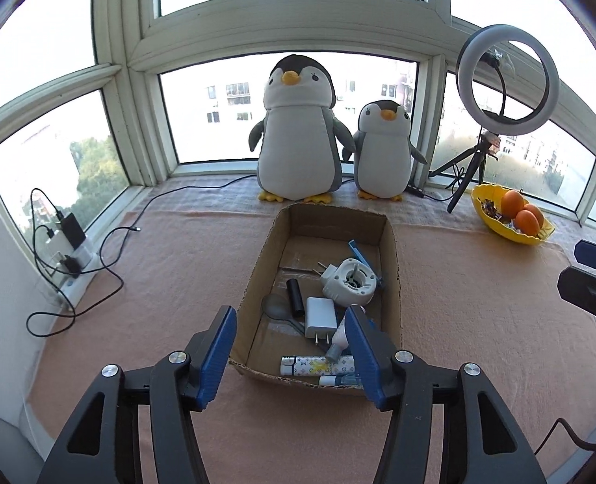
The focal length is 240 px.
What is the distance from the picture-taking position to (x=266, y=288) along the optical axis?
12.56 inches

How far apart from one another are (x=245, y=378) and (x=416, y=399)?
23.8 cm

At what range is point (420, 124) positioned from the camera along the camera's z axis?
0.454m

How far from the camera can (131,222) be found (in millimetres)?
468

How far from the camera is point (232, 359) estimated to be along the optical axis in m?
0.201

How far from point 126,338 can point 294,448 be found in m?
0.271

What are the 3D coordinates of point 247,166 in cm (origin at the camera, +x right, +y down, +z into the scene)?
(-13.0, -19.7, 60.1)

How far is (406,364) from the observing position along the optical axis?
7.0cm

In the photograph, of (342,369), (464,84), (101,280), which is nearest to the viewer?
(342,369)

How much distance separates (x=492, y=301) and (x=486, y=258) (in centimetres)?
10.6

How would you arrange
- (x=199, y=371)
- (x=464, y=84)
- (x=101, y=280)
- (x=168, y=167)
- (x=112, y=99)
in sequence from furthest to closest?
(x=168, y=167), (x=112, y=99), (x=101, y=280), (x=464, y=84), (x=199, y=371)

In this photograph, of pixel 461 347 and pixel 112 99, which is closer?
pixel 461 347

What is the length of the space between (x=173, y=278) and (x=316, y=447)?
0.320 metres

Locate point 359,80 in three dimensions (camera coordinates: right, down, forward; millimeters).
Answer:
(141, -361, 442)

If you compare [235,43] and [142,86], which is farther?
[142,86]

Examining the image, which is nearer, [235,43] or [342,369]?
[342,369]

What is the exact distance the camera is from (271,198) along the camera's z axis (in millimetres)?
507

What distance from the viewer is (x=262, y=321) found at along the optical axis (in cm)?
29.4

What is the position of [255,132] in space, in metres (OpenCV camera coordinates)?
(-0.087, -0.231, 0.465)

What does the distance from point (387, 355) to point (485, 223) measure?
564 millimetres

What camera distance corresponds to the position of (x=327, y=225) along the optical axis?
396mm

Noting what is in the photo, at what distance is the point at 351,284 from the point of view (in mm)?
293

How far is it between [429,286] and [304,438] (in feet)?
0.912
